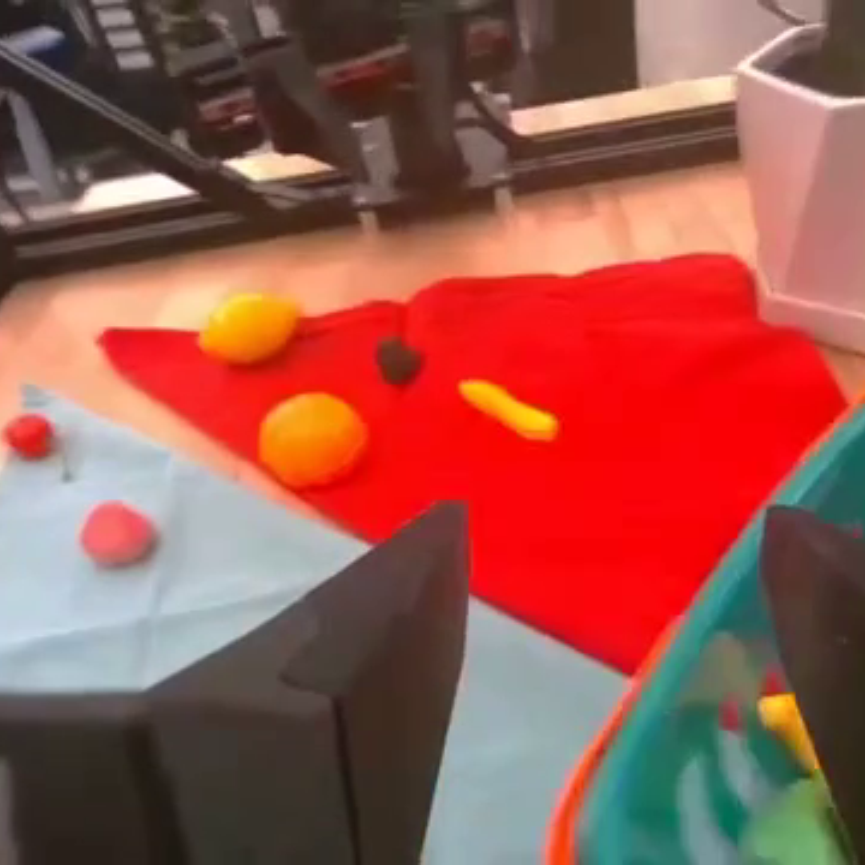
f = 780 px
Prompt: To grab the lemon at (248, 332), should the gripper move toward the right or left side of the image?
Response: left

Prompt: Does the lemon come before or after the image centre in a right-to-left scan?
Response: after

